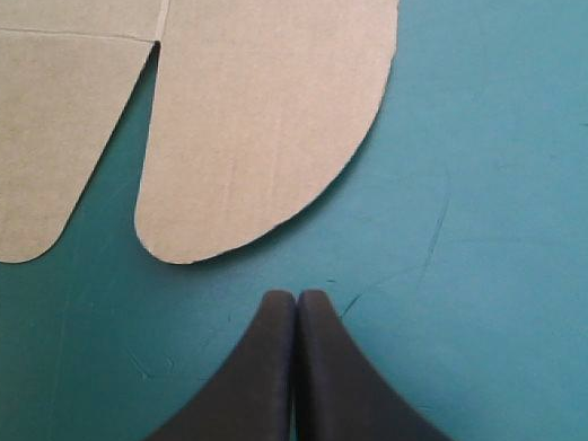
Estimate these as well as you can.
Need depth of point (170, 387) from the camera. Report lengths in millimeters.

about 199mm

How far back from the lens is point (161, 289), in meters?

about 0.206m

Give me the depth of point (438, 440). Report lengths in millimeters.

about 71mm

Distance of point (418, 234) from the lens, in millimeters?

about 204mm

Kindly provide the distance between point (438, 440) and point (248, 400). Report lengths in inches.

about 1.0in

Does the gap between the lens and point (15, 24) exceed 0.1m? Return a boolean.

true

